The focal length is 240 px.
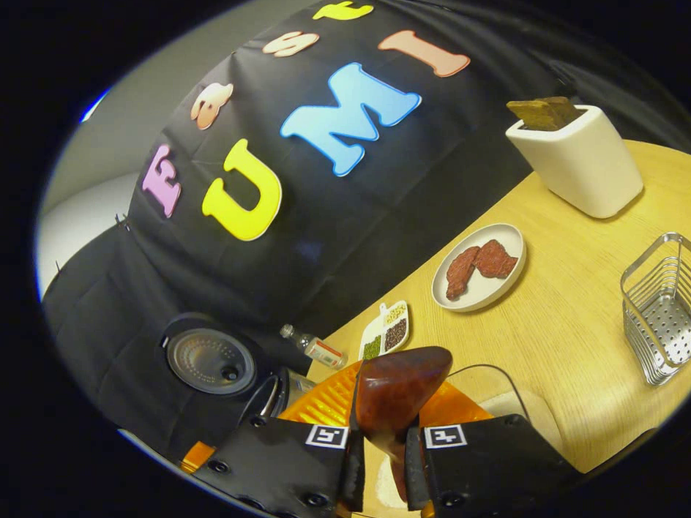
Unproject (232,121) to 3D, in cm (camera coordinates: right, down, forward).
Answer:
(-43.7, -55.4, 63.1)

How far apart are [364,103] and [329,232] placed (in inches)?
18.32

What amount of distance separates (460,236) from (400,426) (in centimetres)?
62.6

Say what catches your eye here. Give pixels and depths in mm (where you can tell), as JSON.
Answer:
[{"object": "table", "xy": [574, 347], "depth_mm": 140}, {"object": "wire chopstick holder", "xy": [673, 306]}, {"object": "small bottle", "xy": [314, 348], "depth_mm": 588}, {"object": "plate", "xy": [479, 266], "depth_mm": 388}, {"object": "clear rice container", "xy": [501, 394]}, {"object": "wooden spoon", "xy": [394, 394], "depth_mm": 61}]

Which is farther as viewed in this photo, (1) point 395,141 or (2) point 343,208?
(2) point 343,208

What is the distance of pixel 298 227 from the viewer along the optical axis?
0.726m

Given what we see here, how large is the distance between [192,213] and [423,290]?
2.940 feet

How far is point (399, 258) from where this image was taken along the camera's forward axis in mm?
709

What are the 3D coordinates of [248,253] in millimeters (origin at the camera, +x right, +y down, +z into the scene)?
(-348, -23, 786)

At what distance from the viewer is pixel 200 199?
74.9 centimetres

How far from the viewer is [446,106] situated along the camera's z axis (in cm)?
49.5

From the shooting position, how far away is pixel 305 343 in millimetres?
593

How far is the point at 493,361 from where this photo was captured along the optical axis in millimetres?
230

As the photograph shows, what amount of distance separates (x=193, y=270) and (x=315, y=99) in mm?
848

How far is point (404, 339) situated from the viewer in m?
0.430

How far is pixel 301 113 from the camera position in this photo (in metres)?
0.590

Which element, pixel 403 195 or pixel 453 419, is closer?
pixel 453 419
